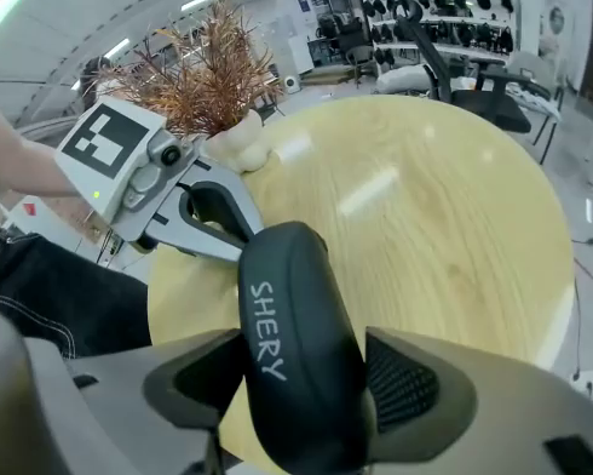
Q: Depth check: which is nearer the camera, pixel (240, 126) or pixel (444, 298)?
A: pixel (444, 298)
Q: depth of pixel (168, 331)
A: 0.179 m
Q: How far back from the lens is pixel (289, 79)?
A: 3.365 m
